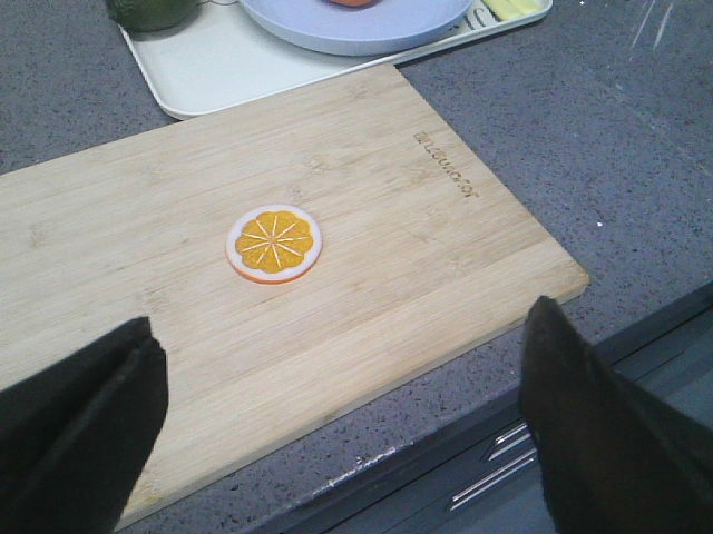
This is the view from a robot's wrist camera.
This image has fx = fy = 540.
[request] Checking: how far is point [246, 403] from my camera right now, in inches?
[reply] It's roughly 10.8in from the lens.
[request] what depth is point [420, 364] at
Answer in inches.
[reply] Estimated at 11.4in.
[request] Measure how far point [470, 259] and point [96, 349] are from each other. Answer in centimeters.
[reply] I get 26.7cm.
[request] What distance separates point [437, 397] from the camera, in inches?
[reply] It's 11.4in away.
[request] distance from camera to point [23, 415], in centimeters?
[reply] That's 6.9cm.
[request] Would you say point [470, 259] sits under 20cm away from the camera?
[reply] No.
